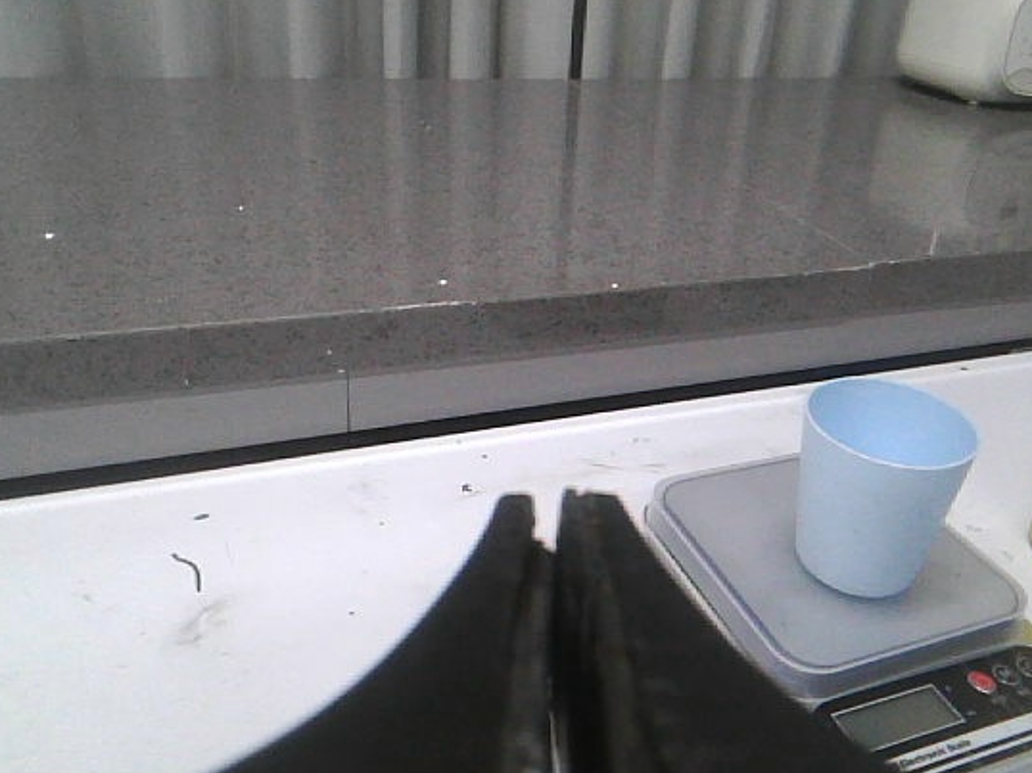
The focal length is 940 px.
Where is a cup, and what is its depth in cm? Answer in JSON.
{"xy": [879, 480], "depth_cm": 39.8}
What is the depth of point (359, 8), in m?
1.110
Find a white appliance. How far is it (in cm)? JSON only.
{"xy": [1008, 10], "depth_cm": 112.9}
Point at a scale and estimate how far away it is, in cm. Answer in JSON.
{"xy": [935, 676], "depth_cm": 42.2}
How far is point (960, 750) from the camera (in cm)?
38.7
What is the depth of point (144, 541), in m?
0.501
